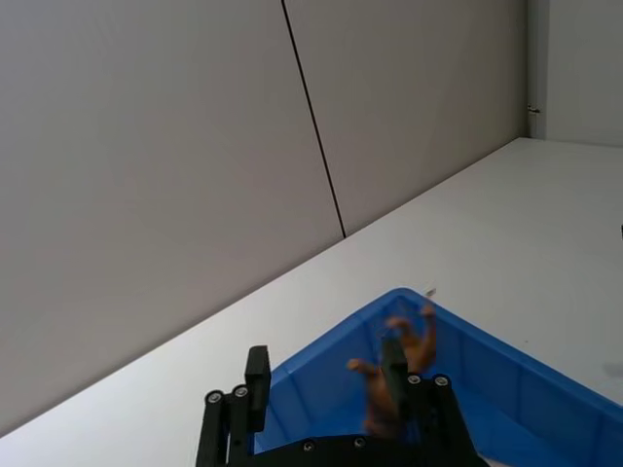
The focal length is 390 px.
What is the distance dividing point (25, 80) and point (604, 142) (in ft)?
2.555

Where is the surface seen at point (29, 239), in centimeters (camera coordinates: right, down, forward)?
(-27.3, 1.2, 36.6)

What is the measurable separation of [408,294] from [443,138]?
0.389 m

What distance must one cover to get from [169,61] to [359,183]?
0.297 m

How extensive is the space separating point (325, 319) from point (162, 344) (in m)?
0.204

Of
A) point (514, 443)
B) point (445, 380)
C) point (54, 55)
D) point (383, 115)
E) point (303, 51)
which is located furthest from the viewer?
point (383, 115)

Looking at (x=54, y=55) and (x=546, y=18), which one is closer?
(x=54, y=55)

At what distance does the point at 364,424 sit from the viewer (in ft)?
0.999

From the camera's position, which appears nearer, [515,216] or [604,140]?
[515,216]

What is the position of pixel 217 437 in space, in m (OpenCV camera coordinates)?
(-0.035, 0.076, 0.138)

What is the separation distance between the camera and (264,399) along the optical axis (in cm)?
15.5

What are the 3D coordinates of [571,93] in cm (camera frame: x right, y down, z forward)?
(42.6, -22.1, 62.5)

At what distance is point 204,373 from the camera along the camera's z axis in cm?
40.1

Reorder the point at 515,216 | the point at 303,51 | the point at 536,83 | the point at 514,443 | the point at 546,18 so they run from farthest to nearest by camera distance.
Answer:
the point at 536,83
the point at 546,18
the point at 515,216
the point at 303,51
the point at 514,443

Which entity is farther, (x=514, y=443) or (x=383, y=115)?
(x=383, y=115)

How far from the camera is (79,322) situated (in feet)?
1.340

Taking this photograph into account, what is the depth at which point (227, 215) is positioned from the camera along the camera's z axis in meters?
0.469

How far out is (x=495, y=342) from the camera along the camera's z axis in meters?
0.260

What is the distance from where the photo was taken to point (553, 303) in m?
0.367

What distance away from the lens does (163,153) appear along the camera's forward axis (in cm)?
41.0

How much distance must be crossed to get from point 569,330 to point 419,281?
0.154m

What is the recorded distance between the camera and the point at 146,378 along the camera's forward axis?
0.412 meters

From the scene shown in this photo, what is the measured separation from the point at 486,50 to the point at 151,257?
59.5cm
